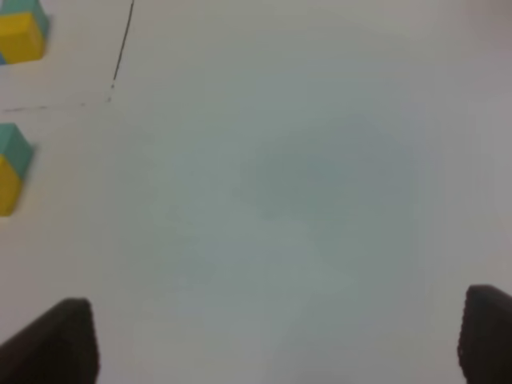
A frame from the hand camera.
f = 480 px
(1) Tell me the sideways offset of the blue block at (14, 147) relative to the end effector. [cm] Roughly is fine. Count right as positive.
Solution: -23
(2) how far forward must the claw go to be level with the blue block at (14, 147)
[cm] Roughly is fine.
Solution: 34
